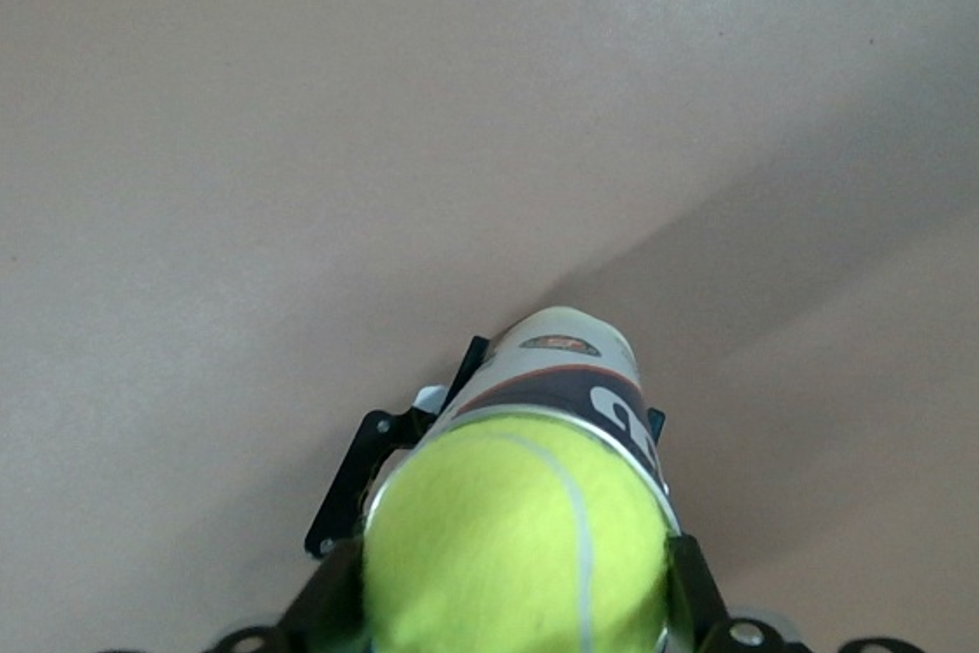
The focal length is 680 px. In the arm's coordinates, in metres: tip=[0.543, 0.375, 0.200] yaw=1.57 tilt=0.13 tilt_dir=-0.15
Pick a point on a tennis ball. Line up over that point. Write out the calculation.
Tennis ball: pixel (518, 566)
Spot straight below the gripper: (517, 561)
Gap right in the picture ≈ 0.003 m
Gap up in the picture ≈ 0.019 m
Picture right, in the arm's axes = (cos(yaw), sin(yaw)) = (cos(1.57), sin(1.57)) = (0.001, 1.000)
Picture up, in the arm's axes = (-sin(yaw), cos(yaw)) = (-1.000, 0.001)
Move = gap right * picture right + gap up * picture up = 0.003 * (0.001, 1.000) + 0.019 * (-1.000, 0.001) = (-0.019, 0.003) m
Goal = tip + move = (0.543, 0.375) + (-0.019, 0.003) = (0.524, 0.378) m
Distance to move = sqrt((-0.019)^2 + 0.003^2) = 0.019 m
Already lined up (within 0.02 m)? 0.019 < 0.02, so yes
